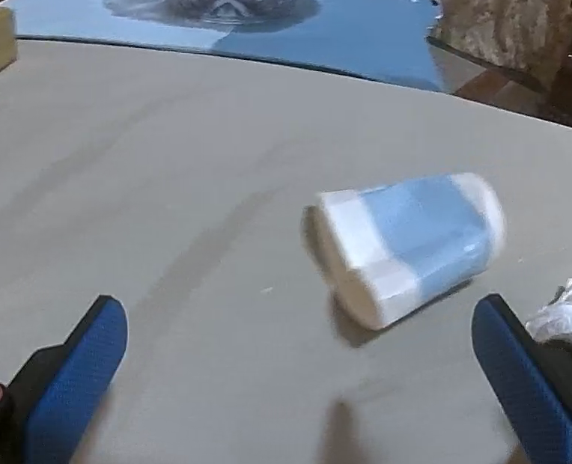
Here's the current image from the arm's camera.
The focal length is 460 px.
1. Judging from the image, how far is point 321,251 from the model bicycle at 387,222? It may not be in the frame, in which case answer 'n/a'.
n/a
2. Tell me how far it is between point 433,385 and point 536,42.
205.8 cm
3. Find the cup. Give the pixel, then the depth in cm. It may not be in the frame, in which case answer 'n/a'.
409,246, 19.6 cm
